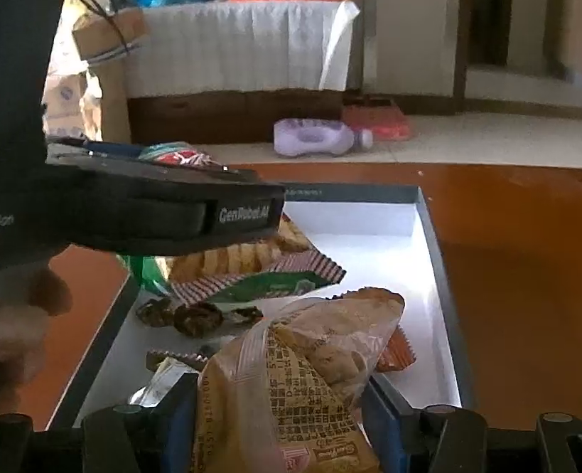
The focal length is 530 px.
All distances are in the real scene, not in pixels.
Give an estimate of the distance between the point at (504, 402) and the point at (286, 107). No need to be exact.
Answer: 1.6 m
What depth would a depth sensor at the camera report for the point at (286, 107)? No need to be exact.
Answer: 1.8 m
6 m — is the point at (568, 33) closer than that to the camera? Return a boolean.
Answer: true
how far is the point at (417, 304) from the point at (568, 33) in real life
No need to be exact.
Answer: 3.4 m
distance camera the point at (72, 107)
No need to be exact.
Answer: 1.4 m
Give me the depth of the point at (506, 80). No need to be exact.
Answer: 2.8 m
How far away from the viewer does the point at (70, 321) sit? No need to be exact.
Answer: 0.3 m
